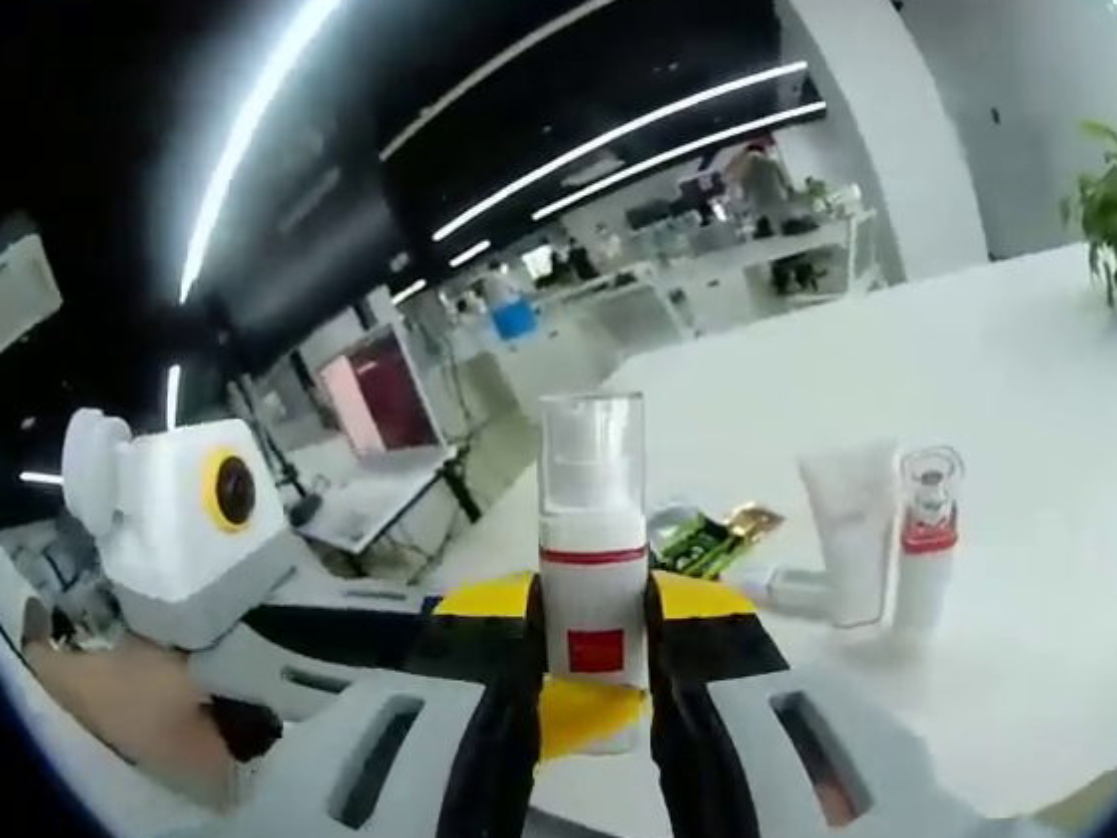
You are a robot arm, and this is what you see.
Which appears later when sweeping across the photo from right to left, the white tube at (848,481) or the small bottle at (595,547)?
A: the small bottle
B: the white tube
A
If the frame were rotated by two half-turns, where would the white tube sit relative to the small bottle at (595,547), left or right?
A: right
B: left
A
